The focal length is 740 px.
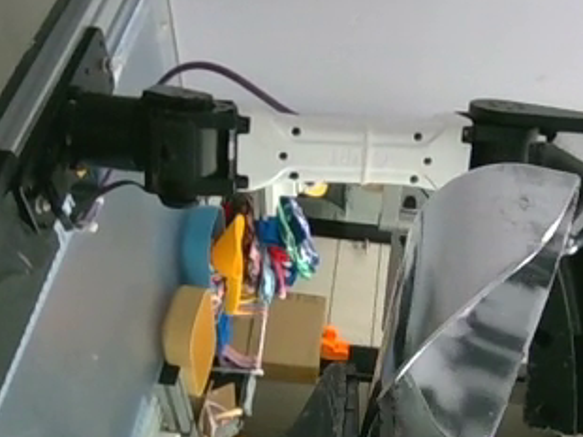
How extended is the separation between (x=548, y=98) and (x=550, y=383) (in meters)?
0.721

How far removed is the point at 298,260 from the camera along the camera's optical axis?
7.913 feet

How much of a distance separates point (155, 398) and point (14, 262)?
1.569ft

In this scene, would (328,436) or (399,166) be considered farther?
(399,166)

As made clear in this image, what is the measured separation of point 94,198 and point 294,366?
3456 mm

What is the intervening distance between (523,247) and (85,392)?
663 mm

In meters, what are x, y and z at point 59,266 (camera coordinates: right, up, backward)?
(-0.198, -0.042, -0.651)

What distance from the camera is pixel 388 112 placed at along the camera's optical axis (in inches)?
38.05

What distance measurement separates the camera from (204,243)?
1036 millimetres

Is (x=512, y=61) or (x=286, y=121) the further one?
(x=512, y=61)

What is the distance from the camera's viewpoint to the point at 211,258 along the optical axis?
1.096 meters

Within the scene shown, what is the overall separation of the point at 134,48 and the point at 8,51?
25.4cm

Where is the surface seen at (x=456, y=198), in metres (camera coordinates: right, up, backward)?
(0.036, 0.004, -0.157)

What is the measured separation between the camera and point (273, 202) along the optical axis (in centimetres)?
165.9

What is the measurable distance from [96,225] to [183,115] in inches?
7.53

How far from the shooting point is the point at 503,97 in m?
0.919

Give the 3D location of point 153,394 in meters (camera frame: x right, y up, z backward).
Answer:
(-0.183, -0.235, -0.985)

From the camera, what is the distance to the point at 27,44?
57.7 centimetres

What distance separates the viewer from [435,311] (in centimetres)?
12.7

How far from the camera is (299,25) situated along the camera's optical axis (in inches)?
35.10

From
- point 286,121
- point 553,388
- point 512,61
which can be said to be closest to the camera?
point 553,388

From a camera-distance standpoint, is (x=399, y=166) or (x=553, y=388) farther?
(x=399, y=166)

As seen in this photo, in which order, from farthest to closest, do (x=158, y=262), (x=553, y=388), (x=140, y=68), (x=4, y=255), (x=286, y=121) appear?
(x=158, y=262), (x=140, y=68), (x=286, y=121), (x=4, y=255), (x=553, y=388)
